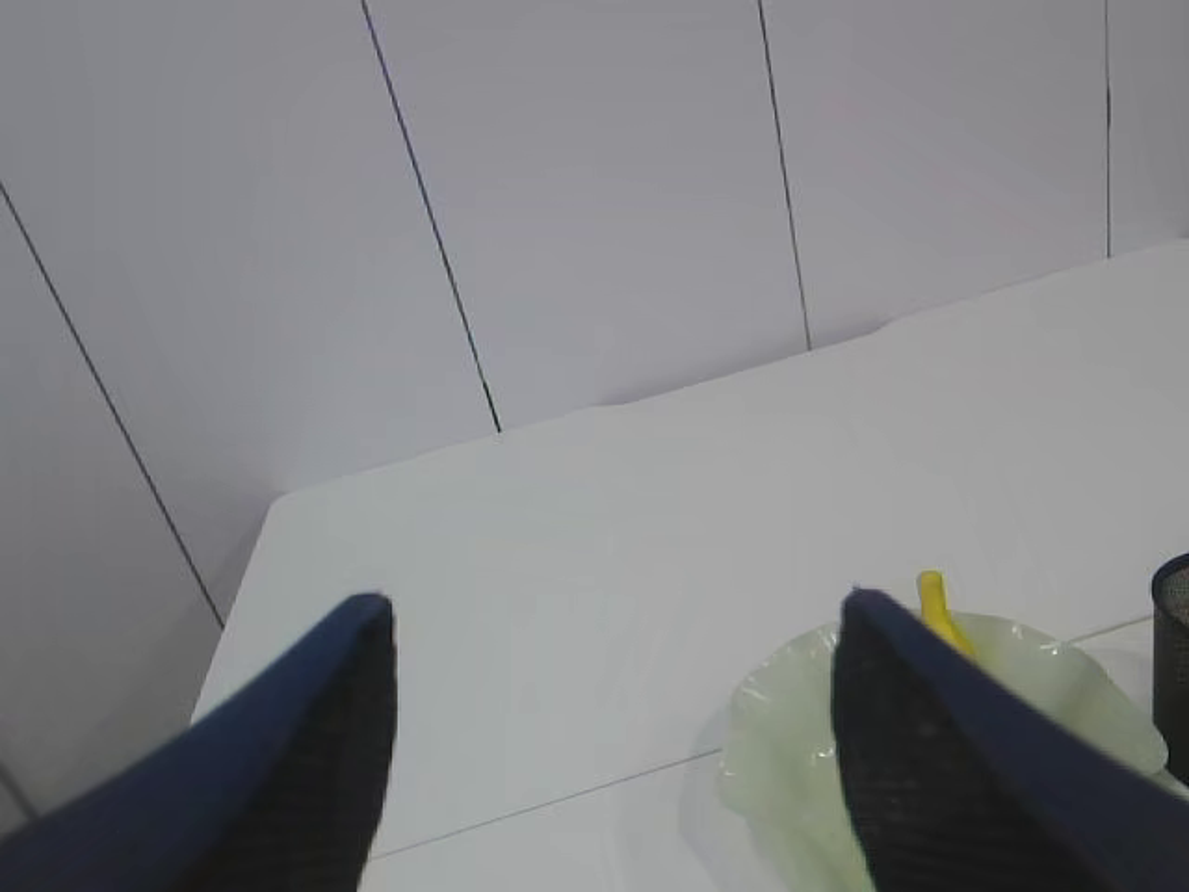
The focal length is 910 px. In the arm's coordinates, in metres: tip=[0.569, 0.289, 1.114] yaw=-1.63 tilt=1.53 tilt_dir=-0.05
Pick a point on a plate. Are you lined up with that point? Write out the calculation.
Plate: at (783, 744)
Where the gripper would land if lowered straight down: below the picture
Gap right in the picture ≈ 0.045 m
Gap up in the picture ≈ 0.307 m
Picture right, in the arm's axes = (cos(yaw), sin(yaw)) = (cos(-1.63), sin(-1.63)) = (-0.059, -0.998)
Picture up, in the arm's axes = (-sin(yaw), cos(yaw)) = (0.998, -0.059)
Move = gap right × picture right + gap up × picture up = 0.045 × (-0.059, -0.998) + 0.307 × (0.998, -0.059) = (0.304, -0.063) m
New position = tip + move = (0.569, 0.289) + (0.304, -0.063) = (0.873, 0.226) m
Length of the move = √(0.304² + (-0.063)²) = 0.310 m
Lined up (within 0.02 m)? 0.310 ≥ 0.02, so no
